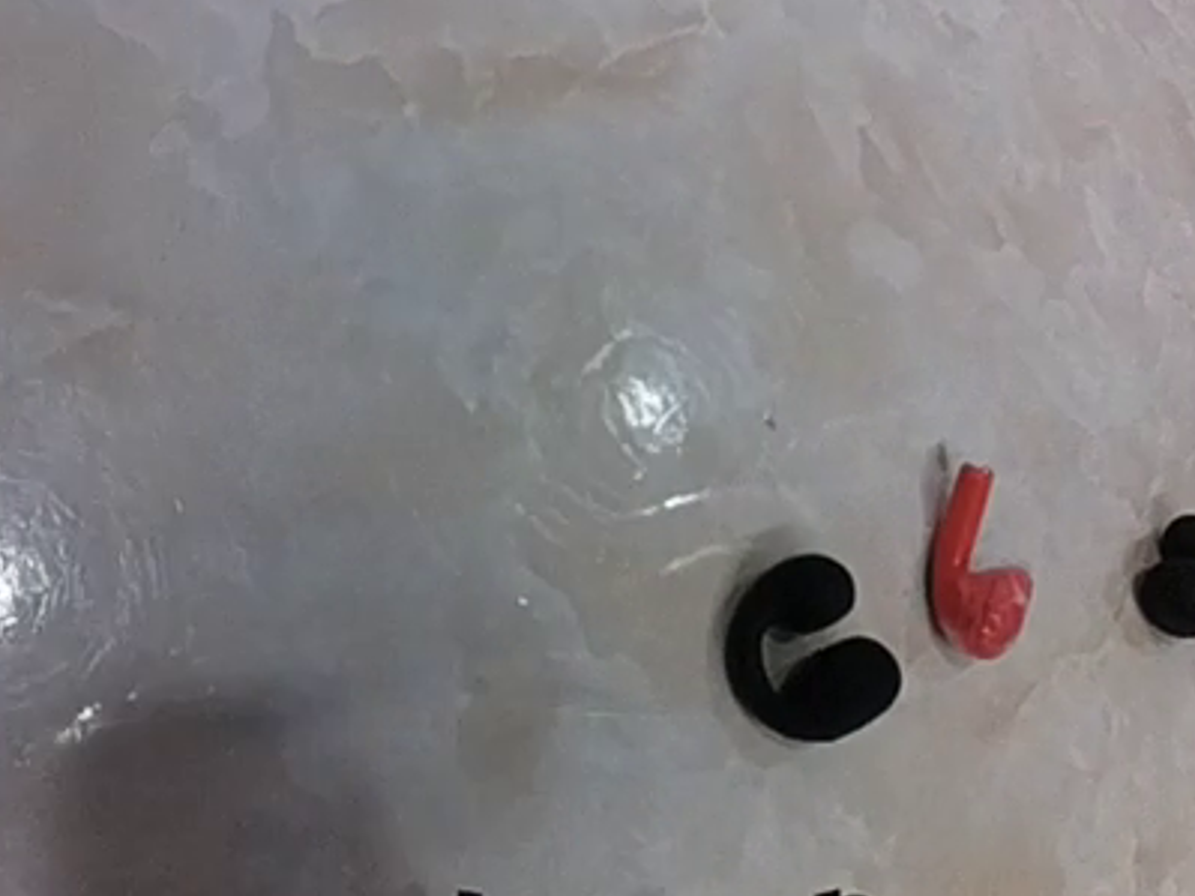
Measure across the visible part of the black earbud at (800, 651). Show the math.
True span ≈ 2.6 cm
Opposite edges: (760, 576), (845, 735)
Apparent span = √((845 − 760)² + (735 − 576)²) = 180 px
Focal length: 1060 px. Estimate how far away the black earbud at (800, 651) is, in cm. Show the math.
Distance from the camera = focal length × true span / apparent span = 1060 × 2.6 / 180 = 15.3 cm
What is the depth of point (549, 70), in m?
0.164
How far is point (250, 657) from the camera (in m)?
0.120
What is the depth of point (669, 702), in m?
0.145
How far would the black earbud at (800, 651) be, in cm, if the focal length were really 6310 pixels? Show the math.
Distance from the camera = focal length × true span / apparent span = 6310 × 2.6 / 180 = 91.1 cm
